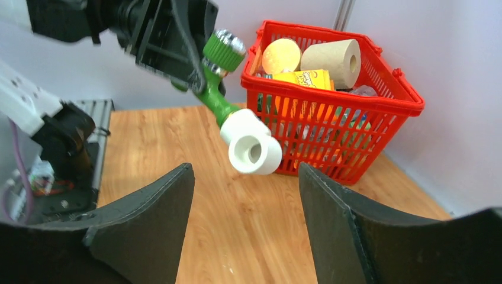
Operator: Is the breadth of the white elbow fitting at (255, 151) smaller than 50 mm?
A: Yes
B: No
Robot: A
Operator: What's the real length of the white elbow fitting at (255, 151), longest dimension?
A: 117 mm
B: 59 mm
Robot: B
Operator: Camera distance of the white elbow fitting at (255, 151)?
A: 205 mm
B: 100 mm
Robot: A
